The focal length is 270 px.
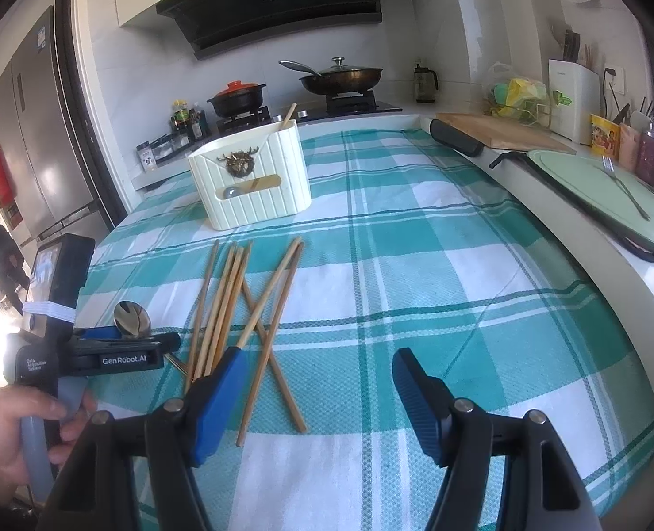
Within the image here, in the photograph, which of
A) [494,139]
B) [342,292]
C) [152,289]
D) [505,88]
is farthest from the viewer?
[505,88]

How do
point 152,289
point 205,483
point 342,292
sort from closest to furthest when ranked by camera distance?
point 205,483
point 342,292
point 152,289

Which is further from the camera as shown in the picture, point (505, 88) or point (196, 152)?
point (505, 88)

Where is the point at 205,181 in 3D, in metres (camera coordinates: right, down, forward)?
(-0.170, -0.120, 0.343)

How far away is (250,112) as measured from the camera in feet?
3.102

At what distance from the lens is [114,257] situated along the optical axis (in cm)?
41.5

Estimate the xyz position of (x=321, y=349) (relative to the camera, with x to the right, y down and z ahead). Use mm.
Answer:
(-4, 65, 202)

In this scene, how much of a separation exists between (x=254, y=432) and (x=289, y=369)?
55 millimetres

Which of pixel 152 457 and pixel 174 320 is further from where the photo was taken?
pixel 174 320

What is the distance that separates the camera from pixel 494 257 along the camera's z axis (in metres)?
0.249

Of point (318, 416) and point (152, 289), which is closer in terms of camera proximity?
point (318, 416)

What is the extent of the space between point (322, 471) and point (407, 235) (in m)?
0.252

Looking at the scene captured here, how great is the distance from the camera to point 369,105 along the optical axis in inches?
34.57

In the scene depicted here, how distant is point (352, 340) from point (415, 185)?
298 mm

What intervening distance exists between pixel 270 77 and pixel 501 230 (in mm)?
1278

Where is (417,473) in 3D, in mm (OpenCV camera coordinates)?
(53, 118, 115)

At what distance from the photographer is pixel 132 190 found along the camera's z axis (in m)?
0.802

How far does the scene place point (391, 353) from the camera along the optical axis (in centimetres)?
18.9

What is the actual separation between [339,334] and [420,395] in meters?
0.133

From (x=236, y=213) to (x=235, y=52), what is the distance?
118.5 cm

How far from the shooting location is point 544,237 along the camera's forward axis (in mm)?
251

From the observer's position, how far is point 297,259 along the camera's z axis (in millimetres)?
294

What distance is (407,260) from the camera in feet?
0.876
